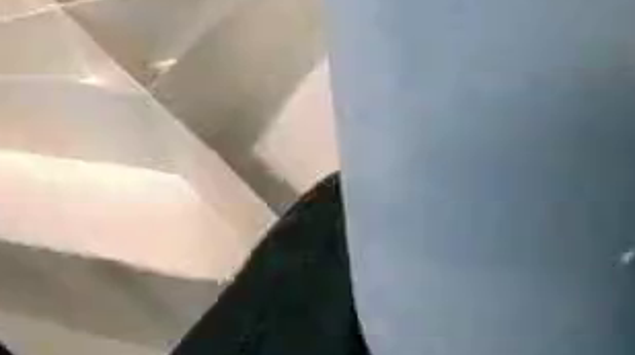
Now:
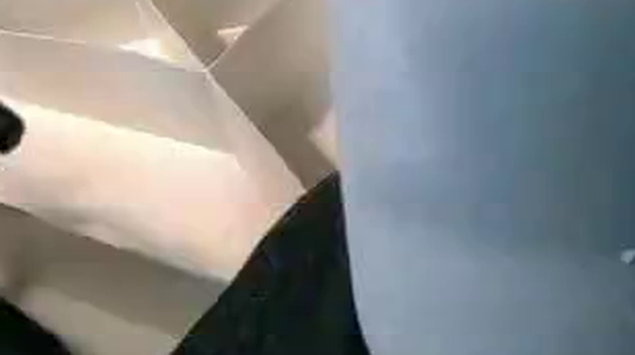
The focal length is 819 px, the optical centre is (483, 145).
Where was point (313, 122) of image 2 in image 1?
[255, 139]
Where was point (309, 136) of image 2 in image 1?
[253, 152]
